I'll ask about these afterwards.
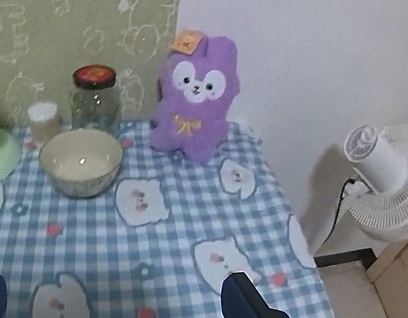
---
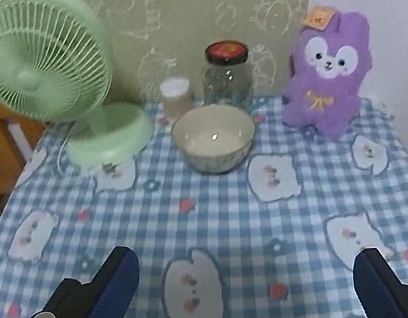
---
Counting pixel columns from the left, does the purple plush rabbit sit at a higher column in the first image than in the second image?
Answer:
no
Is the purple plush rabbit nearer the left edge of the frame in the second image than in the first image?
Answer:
no
